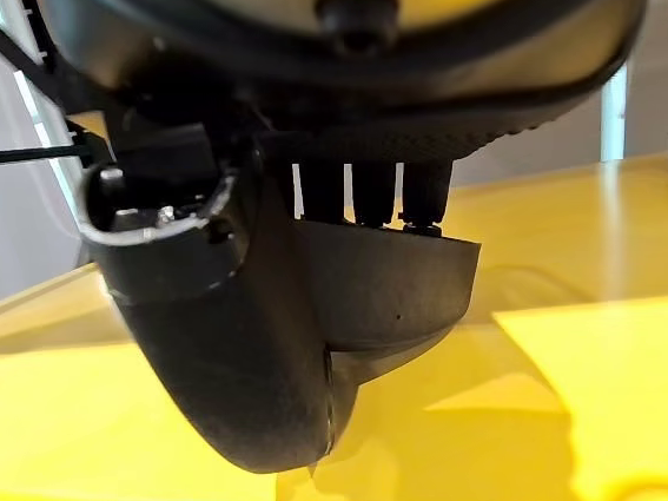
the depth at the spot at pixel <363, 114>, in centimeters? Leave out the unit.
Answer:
5.6
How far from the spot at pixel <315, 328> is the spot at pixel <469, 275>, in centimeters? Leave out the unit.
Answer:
6.8
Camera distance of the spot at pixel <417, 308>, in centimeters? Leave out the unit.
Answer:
10.1
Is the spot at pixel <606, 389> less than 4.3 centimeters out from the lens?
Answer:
no
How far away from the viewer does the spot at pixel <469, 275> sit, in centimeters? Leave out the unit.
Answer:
12.0
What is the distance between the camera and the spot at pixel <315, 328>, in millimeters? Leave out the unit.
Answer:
75
